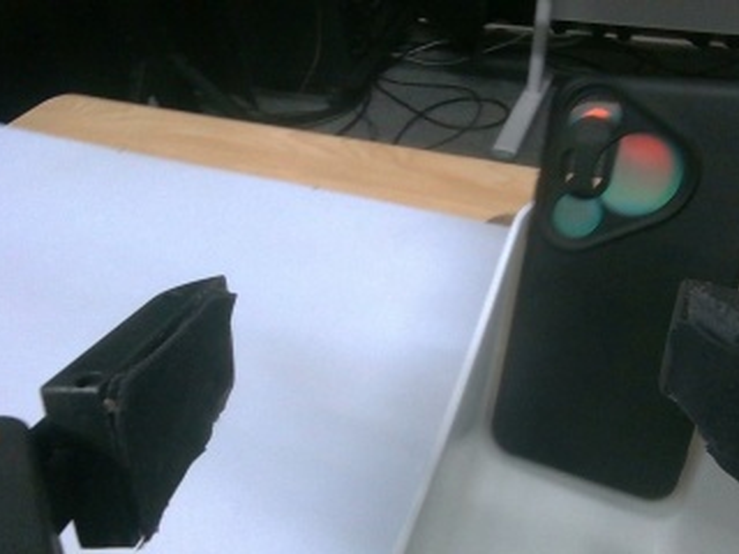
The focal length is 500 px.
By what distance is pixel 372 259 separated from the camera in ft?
1.085

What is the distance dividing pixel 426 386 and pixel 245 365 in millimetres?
102

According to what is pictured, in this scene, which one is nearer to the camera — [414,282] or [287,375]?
[287,375]

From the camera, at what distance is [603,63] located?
5.526 ft

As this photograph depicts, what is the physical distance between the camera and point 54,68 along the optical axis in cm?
127.3

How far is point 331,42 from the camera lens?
1470 mm

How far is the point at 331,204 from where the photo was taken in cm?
37.4

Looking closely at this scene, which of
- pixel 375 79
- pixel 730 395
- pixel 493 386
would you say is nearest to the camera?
pixel 730 395

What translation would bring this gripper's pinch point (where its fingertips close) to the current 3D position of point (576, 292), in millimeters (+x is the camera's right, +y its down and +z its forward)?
(67, -2, 82)

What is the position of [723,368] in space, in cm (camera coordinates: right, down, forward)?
(5.5, 1.4, 7.5)

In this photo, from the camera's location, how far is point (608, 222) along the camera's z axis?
0.184m

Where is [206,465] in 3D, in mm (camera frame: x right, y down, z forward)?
(-79, 92, 249)

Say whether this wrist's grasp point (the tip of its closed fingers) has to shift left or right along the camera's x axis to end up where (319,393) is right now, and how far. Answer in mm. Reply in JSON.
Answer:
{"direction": "left", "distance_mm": 41}

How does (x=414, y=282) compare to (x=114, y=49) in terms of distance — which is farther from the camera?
(x=114, y=49)

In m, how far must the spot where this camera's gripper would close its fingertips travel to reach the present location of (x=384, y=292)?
0.199

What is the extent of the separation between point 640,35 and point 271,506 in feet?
6.817

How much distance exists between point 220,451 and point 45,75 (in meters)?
1.365

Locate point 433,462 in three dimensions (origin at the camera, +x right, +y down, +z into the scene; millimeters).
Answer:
(18, 53, 141)

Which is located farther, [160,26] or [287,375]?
[160,26]

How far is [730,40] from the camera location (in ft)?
5.259

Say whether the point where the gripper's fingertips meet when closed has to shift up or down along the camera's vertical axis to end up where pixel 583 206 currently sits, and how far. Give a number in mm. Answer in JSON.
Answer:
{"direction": "up", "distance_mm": 35}

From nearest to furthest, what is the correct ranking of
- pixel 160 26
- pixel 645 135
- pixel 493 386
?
pixel 645 135 < pixel 493 386 < pixel 160 26

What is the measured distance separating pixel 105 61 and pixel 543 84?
1.309 metres

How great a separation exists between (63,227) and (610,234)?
1.256ft

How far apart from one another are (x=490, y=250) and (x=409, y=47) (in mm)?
1863

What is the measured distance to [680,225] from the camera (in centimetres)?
17.4

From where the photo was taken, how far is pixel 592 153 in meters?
0.181
